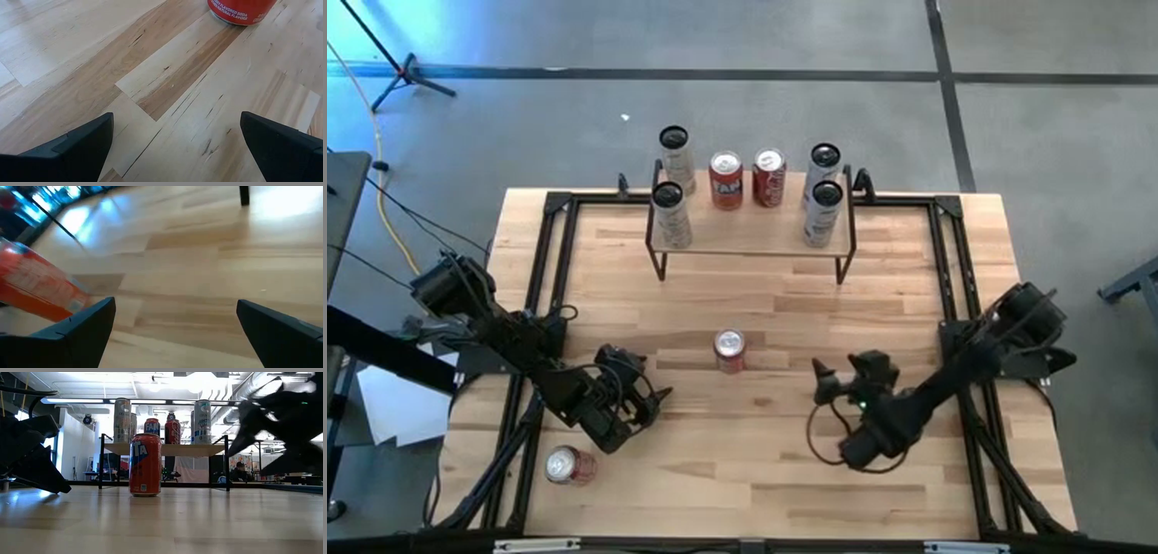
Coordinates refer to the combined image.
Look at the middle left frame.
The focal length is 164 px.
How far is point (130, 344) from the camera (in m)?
0.185
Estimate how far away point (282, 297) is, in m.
0.147
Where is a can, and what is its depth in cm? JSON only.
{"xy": [35, 289], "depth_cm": 18.2}
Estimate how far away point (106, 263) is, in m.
0.298
